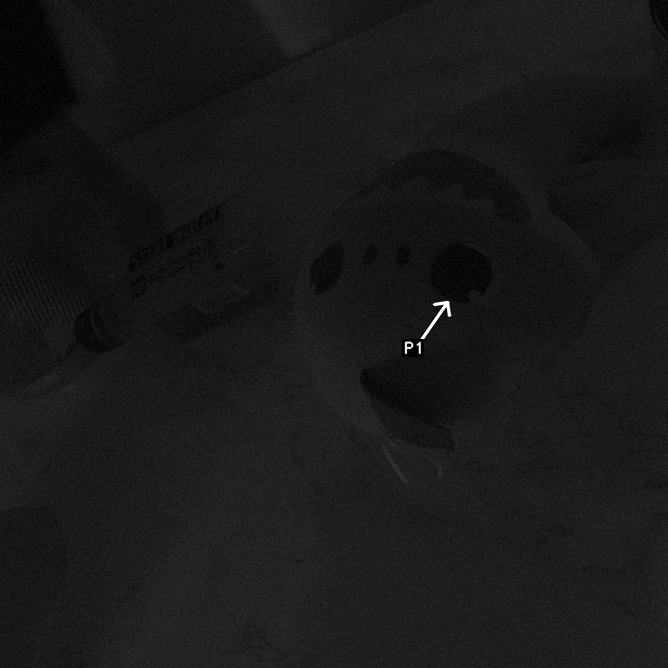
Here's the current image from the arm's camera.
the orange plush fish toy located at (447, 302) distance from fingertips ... 11.5 centimetres
